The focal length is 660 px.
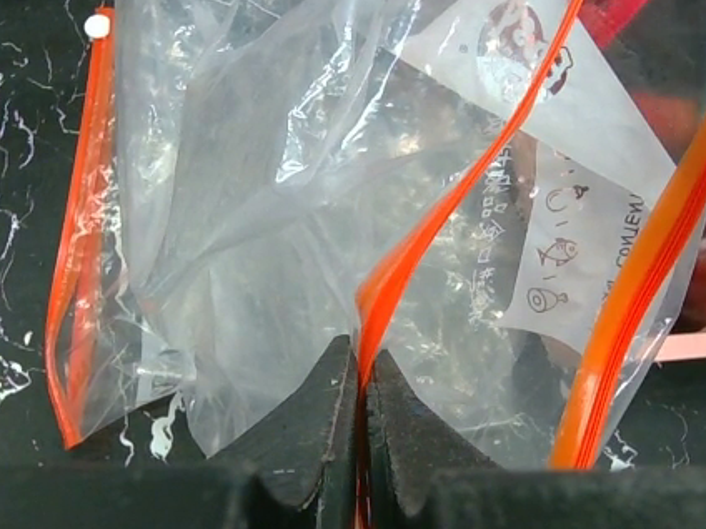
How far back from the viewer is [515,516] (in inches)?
1.24

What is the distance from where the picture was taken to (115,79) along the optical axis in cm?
39.6

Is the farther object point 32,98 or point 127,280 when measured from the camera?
point 32,98

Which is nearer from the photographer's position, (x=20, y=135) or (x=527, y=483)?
(x=527, y=483)

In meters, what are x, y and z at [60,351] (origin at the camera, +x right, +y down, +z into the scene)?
(-0.154, 0.046, 0.347)

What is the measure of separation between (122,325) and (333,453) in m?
0.296

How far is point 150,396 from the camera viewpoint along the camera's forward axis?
1.126 ft

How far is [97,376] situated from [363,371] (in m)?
0.260

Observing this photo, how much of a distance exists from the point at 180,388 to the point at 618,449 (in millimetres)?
237

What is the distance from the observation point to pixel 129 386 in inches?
13.56

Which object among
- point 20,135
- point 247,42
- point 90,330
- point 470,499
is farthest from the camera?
point 20,135

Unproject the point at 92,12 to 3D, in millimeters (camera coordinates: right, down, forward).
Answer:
(-170, -165, 431)

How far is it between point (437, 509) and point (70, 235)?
1.213 feet

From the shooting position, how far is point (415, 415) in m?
0.098

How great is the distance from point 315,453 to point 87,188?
335 mm

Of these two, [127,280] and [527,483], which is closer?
[527,483]

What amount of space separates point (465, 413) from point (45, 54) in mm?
352

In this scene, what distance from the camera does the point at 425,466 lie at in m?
0.078

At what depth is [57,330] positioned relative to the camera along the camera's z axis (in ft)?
1.145

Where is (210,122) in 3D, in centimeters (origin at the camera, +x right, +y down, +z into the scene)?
(-5.7, -5.7, 26.3)

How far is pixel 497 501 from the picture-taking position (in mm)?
32

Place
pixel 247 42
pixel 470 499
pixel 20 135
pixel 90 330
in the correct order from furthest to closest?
pixel 20 135 → pixel 90 330 → pixel 247 42 → pixel 470 499

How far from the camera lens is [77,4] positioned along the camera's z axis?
43.2 centimetres
